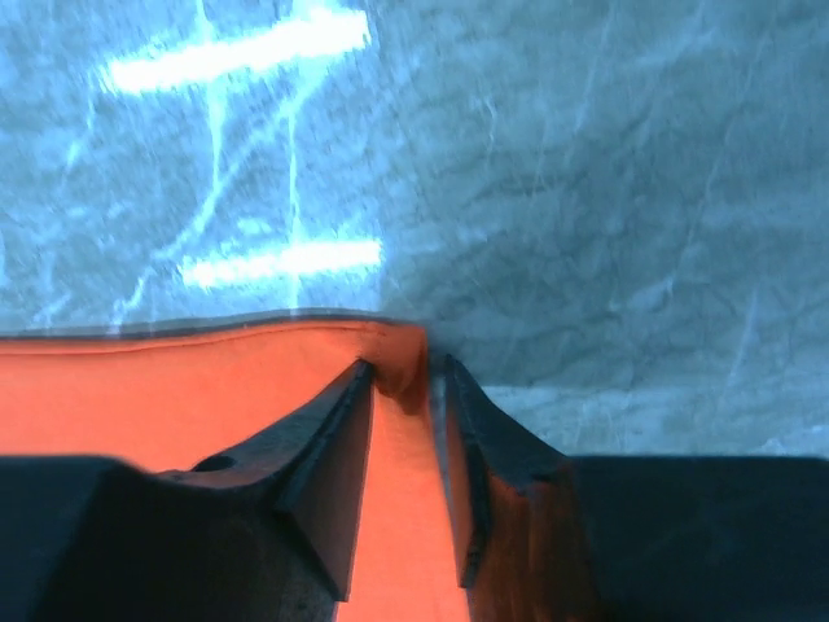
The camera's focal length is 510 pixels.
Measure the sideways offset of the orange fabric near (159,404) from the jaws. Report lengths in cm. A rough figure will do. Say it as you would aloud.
Left eight centimetres.
